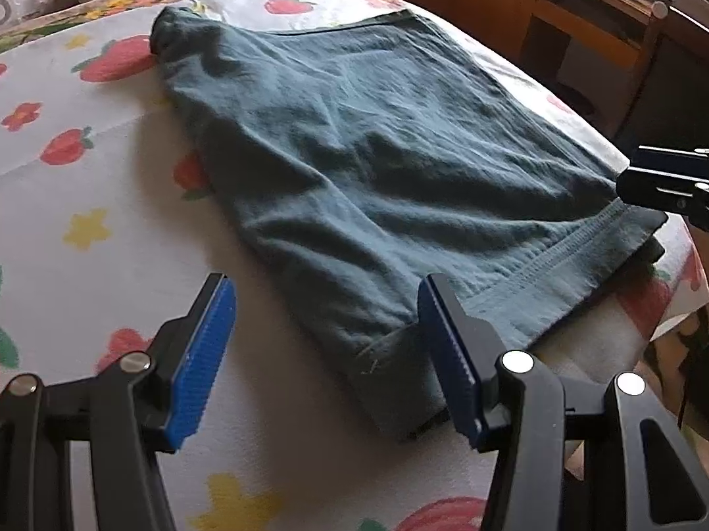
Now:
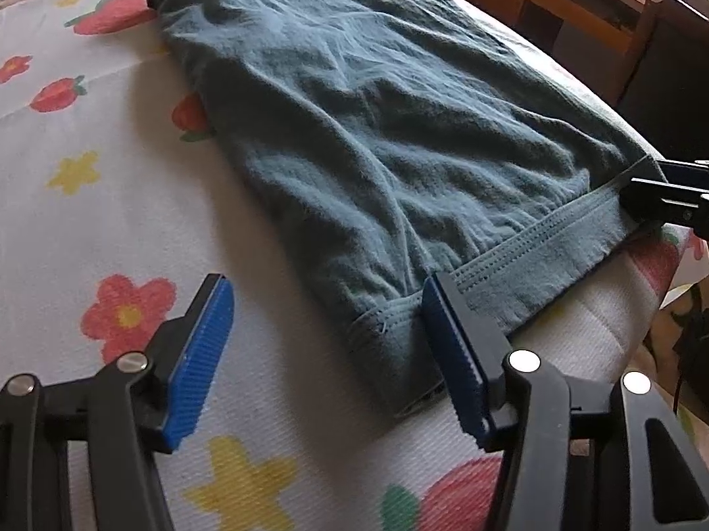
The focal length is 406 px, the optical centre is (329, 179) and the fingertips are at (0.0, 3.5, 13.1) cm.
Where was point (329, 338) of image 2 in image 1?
[325, 382]
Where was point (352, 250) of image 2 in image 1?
[347, 295]
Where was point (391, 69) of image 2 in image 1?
[382, 121]
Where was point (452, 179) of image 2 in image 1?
[442, 229]
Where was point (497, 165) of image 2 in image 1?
[485, 214]
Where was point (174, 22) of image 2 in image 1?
[175, 74]
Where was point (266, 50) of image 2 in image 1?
[261, 110]
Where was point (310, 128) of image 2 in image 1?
[303, 188]
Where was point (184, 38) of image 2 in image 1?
[184, 93]
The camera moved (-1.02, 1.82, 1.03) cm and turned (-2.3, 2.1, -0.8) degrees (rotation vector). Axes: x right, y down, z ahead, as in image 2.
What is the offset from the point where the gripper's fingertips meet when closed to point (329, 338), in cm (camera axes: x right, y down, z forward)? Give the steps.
Match in image 1: (325, 382)
Lens distortion: too large to triangulate
Estimated depth ~ 11.9 cm
Right of the camera ~ 0.0 cm
Down from the camera ~ 4.9 cm
From the fingertips = (right, down, depth) - fingertips = (0.0, 4.9, 11.9) - (0.0, 3.5, 13.1) = (0.0, 1.4, -1.2) cm
Is that point where the fingertips would close? maybe
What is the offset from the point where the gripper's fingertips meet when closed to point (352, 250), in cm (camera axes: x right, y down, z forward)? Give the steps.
Match in image 1: (347, 295)
Lens distortion: too large to triangulate
Estimated depth ~ 12.5 cm
Right of the camera = (x - centre x) * depth / focal length = (352 - 329) * 12.5 / 406 = 0.7 cm
Down from the camera = (y - centre y) * depth / focal length = (250 - 179) * 12.5 / 406 = 2.2 cm
From the fingertips = (right, down, depth) - fingertips = (0.7, 2.2, 12.5) - (0.0, 3.5, 13.1) = (0.7, -1.3, -0.6) cm
Is that point where the fingertips would close? maybe
